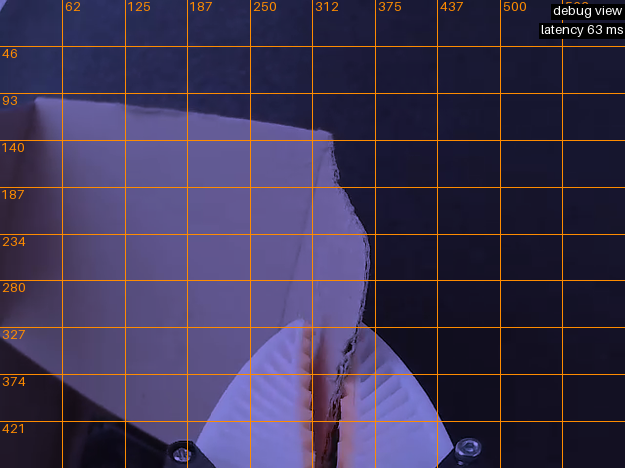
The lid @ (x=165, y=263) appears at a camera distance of 20 centimetres.
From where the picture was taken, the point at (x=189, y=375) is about 19 centimetres away.
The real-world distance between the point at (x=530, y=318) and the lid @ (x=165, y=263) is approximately 17 centimetres.
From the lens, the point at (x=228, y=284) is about 19 centimetres away.
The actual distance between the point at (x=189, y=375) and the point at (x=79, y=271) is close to 7 centimetres.
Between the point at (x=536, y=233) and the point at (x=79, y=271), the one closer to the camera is the point at (x=79, y=271).
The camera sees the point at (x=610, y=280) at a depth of 24 centimetres.
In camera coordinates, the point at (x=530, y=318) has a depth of 25 centimetres.
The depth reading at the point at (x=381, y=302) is 27 centimetres.
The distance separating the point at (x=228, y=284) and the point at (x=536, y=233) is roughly 16 centimetres.
